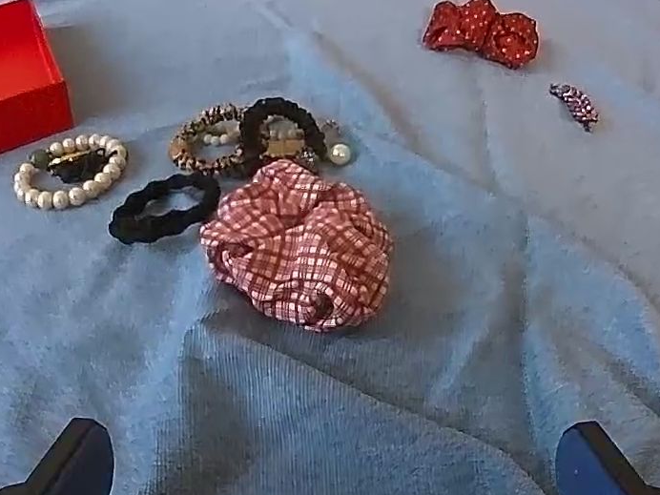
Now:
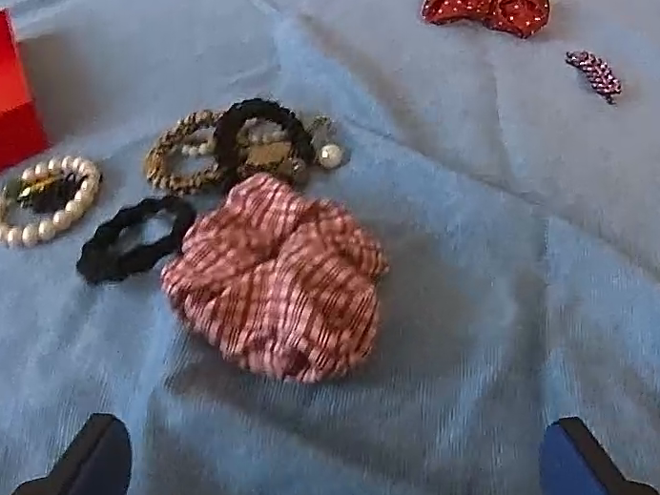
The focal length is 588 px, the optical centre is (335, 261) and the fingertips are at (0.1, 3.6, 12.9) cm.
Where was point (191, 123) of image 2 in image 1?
[215, 115]
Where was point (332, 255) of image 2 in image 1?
[350, 227]
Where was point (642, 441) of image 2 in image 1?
[607, 396]
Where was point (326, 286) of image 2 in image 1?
[346, 250]
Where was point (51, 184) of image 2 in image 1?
[79, 157]
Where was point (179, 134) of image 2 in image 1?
[203, 123]
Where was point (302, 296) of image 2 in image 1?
[329, 254]
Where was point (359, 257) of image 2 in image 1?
[371, 232]
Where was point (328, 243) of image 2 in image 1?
[345, 218]
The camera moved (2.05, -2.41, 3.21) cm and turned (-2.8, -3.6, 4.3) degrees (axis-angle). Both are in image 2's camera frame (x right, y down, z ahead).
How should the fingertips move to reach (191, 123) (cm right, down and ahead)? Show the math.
Same point in image 1: (215, 115)
Lens distortion: small
With the camera's turn undone = (215, 115) rotated by (2.8, 3.6, -4.3) degrees = (240, 94)
Disparity in x = 240 - 191 = 49 px
Pixels from centre = 240 - 335 = -95 px
Depth = (focal length * move right - pixels from centre * move ahead) / disparity = (588 * 2.05 - (-95) * 3.21) / 49 = (1205.4 - (-304.95)) / 49 = 1510.35 / 49 = 30.8 cm
Right of the camera: about -7.8 cm
Down from the camera: about -7.6 cm
Offset = (right, down, depth) - fingertips = (-7.8, -7.6, 30.8) - (0.1, 3.6, 12.9) = (-7.9, -11.2, 17.9) cm
Is that point where the fingertips would close? no
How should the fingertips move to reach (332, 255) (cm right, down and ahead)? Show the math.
Same point in image 1: (350, 227)
Lens distortion: small
With the camera's turn undone = (350, 227) rotated by (2.8, 3.6, -4.3) degrees = (383, 195)
Disparity in y = 195 - 255 = -60 px
Pixels from centre = 195 - 261 = -66 px
Depth = (focal length * move down - pixels from centre * move ahead) / disparity = (588 * (-2.41) - (-66) * 3.21) / (-60) = (-1417.08 - (-211.86)) / (-60) = -1205.22 / (-60) = 20.1 cm
Right of the camera = (x - centre x) * depth / focal length = (332 - 335) * 20.1 / 588 = -0.1 cm
Down from the camera = (y - centre y) * depth / focal length = (255 - 261) * 20.1 / 588 = -0.2 cm
Offset = (right, down, depth) - fingertips = (-0.1, -0.2, 20.1) - (0.1, 3.6, 12.9) = (-0.2, -3.8, 7.2) cm
Is that point where the fingertips would close? no
